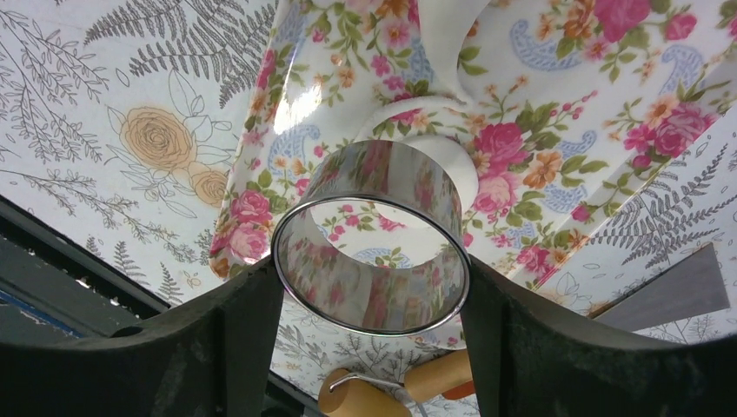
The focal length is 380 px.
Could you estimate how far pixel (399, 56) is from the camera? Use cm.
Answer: Somewhere near 18.2 centimeters.
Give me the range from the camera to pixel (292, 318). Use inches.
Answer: It's 12.1 inches away.
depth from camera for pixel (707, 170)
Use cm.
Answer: Somewhere near 22.4 centimeters.
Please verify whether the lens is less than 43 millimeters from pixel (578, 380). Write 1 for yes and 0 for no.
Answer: 0
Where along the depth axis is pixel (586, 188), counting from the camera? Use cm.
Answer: Roughly 22.8 centimeters from the viewpoint.
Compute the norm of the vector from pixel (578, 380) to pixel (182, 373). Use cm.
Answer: They're about 7.0 centimeters apart.
